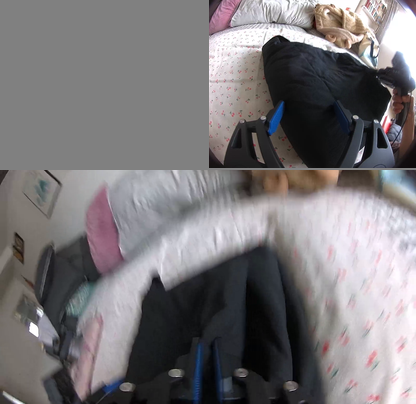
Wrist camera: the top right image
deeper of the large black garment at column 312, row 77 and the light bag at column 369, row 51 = The light bag
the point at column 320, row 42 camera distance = 0.544 m
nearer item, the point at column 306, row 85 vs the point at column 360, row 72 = The point at column 306, row 85
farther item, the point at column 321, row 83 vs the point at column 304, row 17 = The point at column 304, row 17
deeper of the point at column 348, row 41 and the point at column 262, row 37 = The point at column 348, row 41
